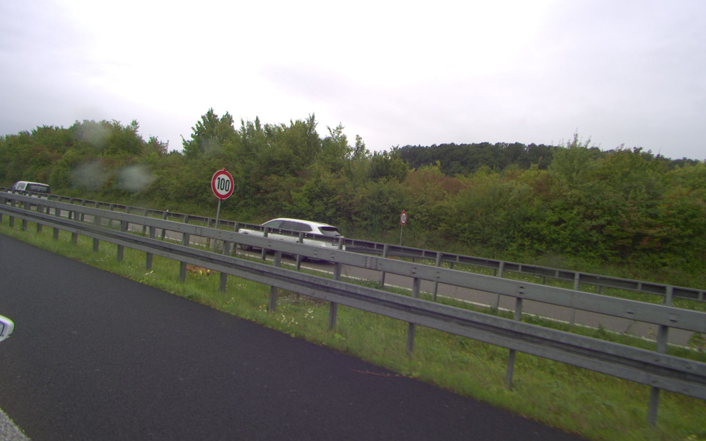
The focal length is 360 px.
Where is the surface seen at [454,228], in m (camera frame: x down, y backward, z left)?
(-0.12, -22.08, -6.09)

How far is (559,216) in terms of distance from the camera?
1890 centimetres

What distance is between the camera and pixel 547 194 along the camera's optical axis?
2029cm

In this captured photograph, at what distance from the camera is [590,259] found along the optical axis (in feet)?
59.5

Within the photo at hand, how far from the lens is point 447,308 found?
304 inches

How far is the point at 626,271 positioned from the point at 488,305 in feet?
42.2

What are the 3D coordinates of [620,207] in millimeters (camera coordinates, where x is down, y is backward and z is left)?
(-1057, -17482, -12803)

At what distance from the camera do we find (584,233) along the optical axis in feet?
59.4

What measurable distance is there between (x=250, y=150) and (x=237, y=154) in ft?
5.59

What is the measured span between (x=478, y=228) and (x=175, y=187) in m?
30.0

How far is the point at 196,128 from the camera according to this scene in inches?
1743

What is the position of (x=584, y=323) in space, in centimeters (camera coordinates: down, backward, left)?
(196, -788, -499)

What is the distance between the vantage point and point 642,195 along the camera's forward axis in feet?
56.8

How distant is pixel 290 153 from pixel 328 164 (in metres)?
3.44

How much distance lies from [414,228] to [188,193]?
77.9 ft

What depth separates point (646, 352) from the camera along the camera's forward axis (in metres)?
5.93

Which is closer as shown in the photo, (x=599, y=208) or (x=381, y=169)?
(x=599, y=208)

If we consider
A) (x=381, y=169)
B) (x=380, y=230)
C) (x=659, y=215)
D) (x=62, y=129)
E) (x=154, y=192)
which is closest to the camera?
(x=659, y=215)

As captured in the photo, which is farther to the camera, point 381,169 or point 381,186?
point 381,169

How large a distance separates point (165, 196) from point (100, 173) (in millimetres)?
17369

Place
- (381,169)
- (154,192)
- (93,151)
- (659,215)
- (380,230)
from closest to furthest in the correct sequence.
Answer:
(659,215)
(380,230)
(381,169)
(154,192)
(93,151)

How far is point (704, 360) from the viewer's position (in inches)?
223
